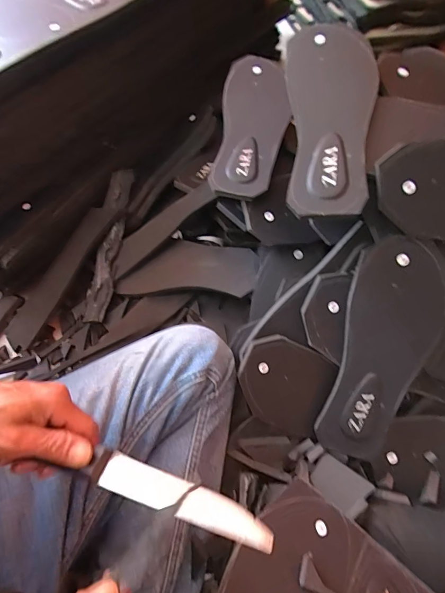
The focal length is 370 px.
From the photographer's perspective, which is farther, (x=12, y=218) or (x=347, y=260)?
(x=12, y=218)

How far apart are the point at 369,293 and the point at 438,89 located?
0.271 m

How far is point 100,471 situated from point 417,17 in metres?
0.994

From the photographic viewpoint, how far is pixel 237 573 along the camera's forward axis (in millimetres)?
329

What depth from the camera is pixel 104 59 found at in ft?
1.717

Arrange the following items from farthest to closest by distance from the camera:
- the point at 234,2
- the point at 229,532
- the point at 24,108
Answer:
1. the point at 234,2
2. the point at 24,108
3. the point at 229,532

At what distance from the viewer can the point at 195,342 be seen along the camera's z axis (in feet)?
1.372

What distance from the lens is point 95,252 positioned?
0.593m

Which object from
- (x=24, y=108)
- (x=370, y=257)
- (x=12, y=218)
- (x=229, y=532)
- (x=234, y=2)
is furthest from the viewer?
(x=234, y=2)

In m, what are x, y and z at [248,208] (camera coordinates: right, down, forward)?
(0.033, -0.111, 0.468)

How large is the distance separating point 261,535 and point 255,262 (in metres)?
0.341

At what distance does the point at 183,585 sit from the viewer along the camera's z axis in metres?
0.397

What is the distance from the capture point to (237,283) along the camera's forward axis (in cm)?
52.2

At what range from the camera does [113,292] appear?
1.846ft

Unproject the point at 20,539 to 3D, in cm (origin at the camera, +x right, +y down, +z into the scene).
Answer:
(-18.3, 22.1, 33.4)

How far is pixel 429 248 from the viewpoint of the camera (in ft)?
1.284

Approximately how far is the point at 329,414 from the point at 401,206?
0.246 meters

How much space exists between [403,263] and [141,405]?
31.8 cm

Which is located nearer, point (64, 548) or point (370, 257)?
point (64, 548)

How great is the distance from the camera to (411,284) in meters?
0.404

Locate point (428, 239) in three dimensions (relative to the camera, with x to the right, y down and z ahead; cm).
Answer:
(21.8, -6.1, 38.9)

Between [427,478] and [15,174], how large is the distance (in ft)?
2.160

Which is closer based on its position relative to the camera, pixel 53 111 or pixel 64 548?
pixel 64 548
